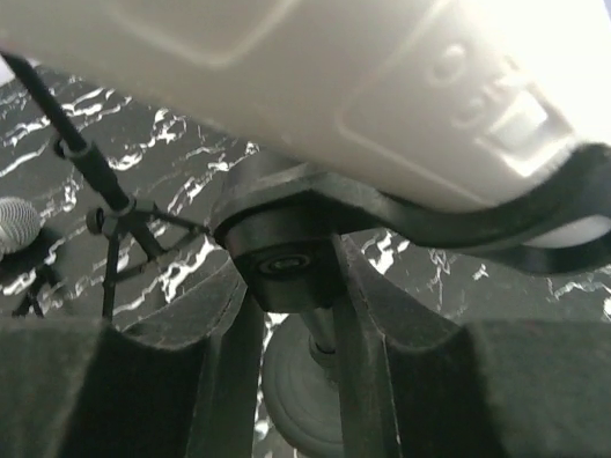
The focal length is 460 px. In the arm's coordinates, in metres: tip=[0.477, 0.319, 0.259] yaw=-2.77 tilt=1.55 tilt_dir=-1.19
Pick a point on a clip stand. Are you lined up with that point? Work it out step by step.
Clip stand: at (126, 215)
Going straight down, the gripper lands at: (326, 411)
Error right in the image ≈ -0.140 m
Error up in the image ≈ 0.112 m
Image right, in the arm's axes = (cos(yaw), sin(yaw)) = (cos(-2.77), sin(-2.77)) = (-0.932, -0.363)
Image up, in the arm's axes = (-sin(yaw), cos(yaw)) = (0.363, -0.932)
Move = error right · image right + error up · image up = -0.140 · (-0.932, -0.363) + 0.112 · (0.363, -0.932) = (0.171, -0.054) m
Target = tip + move = (0.477, 0.319) + (0.171, -0.054) = (0.648, 0.265) m
Length of the move = √(0.171² + (-0.054)²) = 0.179 m
Lined up (within 0.02 m)? 0.179 ≥ 0.02, so no
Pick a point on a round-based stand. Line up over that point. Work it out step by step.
Round-based stand: at (301, 397)
Going straight down, the gripper lands at: (326, 411)
Error right in the image ≈ -0.018 m
Error up in the image ≈ 0.010 m
Image right, in the arm's axes = (cos(yaw), sin(yaw)) = (cos(-2.77), sin(-2.77)) = (-0.932, -0.363)
Image up, in the arm's axes = (-sin(yaw), cos(yaw)) = (0.363, -0.932)
Move = error right · image right + error up · image up = -0.018 · (-0.932, -0.363) + 0.010 · (0.363, -0.932) = (0.020, -0.003) m
Target = tip + move = (0.477, 0.319) + (0.020, -0.003) = (0.497, 0.316) m
Length of the move = √(0.020² + (-0.003)²) = 0.02022 m
Lined up before the move (within 0.02 m)? 0.02022 ≥ 0.02, so no
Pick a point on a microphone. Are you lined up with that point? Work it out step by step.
Microphone: at (6, 227)
Going straight down, the gripper lands at: (326, 411)
Error right in the image ≈ -0.281 m
Error up in the image ≈ 0.144 m
Image right, in the arm's axes = (cos(yaw), sin(yaw)) = (cos(-2.77), sin(-2.77)) = (-0.932, -0.363)
Image up, in the arm's axes = (-sin(yaw), cos(yaw)) = (0.363, -0.932)
Move = error right · image right + error up · image up = -0.281 · (-0.932, -0.363) + 0.144 · (0.363, -0.932) = (0.314, -0.032) m
Target = tip + move = (0.477, 0.319) + (0.314, -0.032) = (0.791, 0.287) m
Length of the move = √(0.314² + (-0.032)²) = 0.316 m
Lined up (within 0.02 m)? 0.316 ≥ 0.02, so no
